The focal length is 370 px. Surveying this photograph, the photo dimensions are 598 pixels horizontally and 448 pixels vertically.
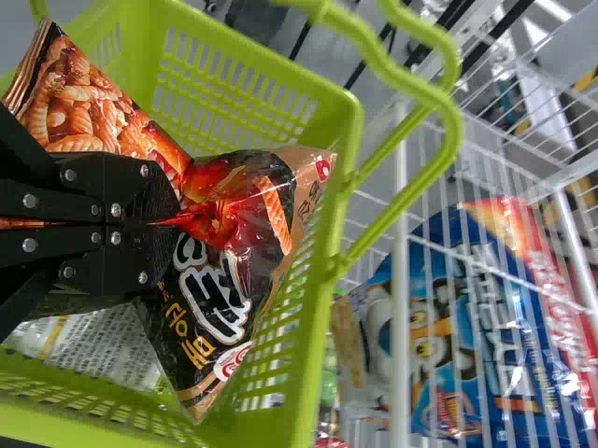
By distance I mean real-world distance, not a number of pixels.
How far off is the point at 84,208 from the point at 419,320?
0.40 meters

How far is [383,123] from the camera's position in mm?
420

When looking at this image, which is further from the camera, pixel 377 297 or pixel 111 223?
pixel 377 297

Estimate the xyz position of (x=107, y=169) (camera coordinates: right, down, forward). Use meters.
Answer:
(-0.066, -0.018, 0.124)

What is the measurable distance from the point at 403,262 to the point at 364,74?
2030 millimetres

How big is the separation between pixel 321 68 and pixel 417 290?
5.908 feet

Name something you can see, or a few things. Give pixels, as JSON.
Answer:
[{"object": "dark snack bag", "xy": [210, 299]}]

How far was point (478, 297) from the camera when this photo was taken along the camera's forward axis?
403 millimetres

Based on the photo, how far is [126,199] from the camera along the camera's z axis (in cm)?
13.5

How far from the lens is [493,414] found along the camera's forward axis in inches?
14.06

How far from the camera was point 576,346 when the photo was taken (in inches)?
14.29

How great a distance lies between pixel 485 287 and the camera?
0.40m

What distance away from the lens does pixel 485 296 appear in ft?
1.31

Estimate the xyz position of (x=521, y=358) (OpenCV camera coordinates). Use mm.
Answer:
(217, 136, 361)

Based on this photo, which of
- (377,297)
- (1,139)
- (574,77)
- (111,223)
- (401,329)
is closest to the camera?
(1,139)

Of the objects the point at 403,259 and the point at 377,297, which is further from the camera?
the point at 377,297

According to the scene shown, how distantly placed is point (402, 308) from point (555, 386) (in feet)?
0.67

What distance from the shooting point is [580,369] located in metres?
0.35
